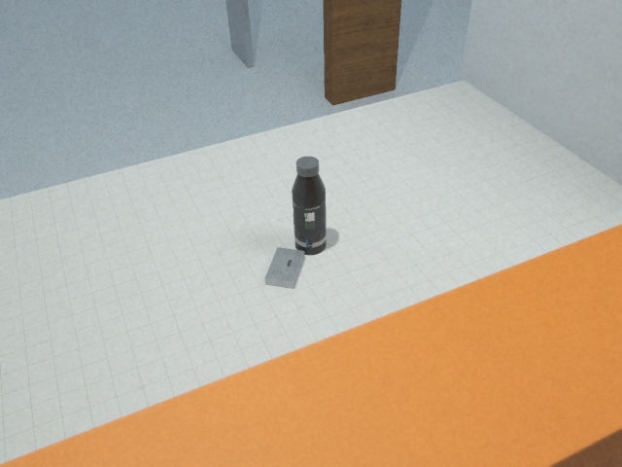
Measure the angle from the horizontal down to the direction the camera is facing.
41 deg
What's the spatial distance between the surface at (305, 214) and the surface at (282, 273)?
3 inches
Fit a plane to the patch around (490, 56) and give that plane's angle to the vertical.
0 deg
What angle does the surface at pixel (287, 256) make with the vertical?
88 deg
